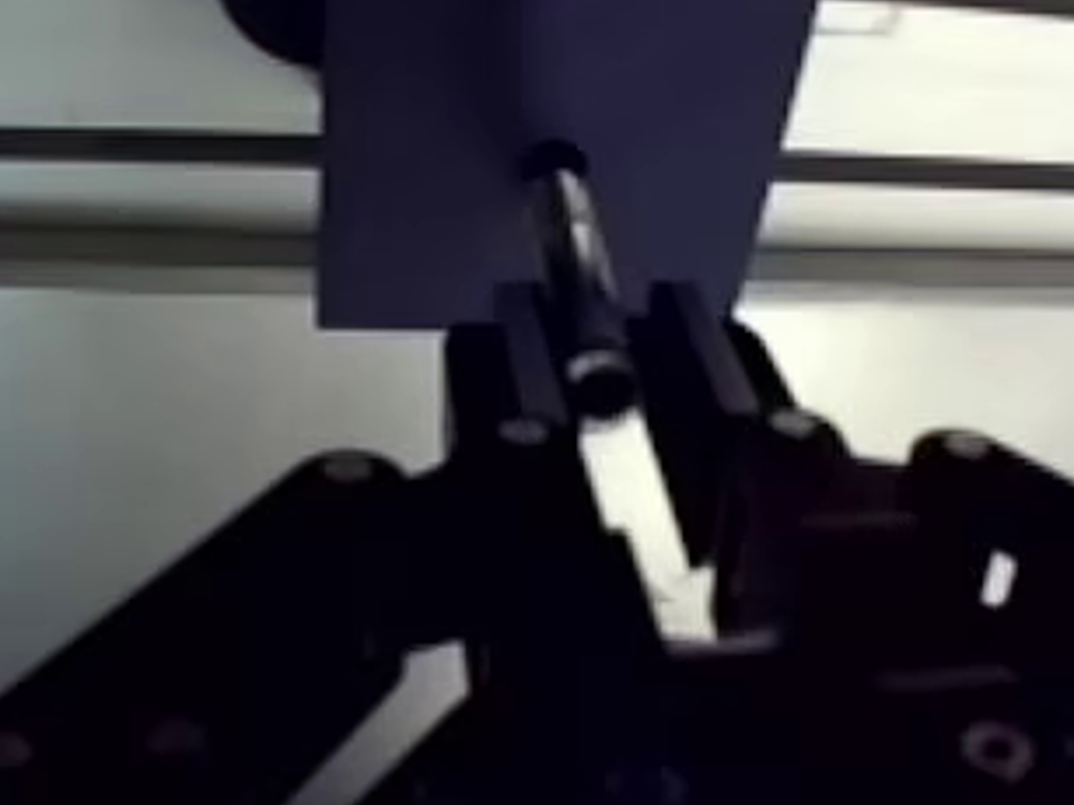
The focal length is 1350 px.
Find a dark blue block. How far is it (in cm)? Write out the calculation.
Pixel: (547, 26)
Opposite edges: (323, 54), (802, 54)
Size in pixels = 802 - 323 = 479 px
Physical size ≈ 7.4 cm
Distance from the camera = focal length * physical size / size in pixels = 1350 * 7.4 / 479 = 20.9 cm
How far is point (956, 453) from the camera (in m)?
0.129
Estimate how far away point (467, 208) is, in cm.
21.6
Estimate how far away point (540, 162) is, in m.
0.208
